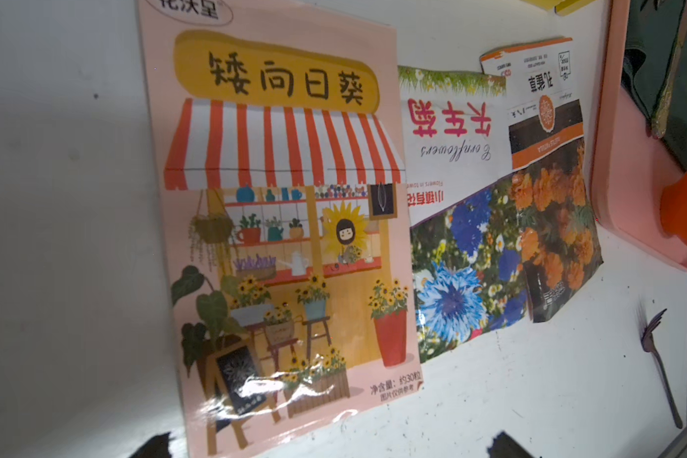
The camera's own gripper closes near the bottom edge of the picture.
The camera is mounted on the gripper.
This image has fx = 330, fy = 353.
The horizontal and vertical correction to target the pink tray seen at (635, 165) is 11.6 in right and 0.7 in up.
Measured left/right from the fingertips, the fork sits 12.9 in right.
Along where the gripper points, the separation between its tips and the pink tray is 10.3 in.
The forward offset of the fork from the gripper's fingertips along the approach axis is 8.3 in.
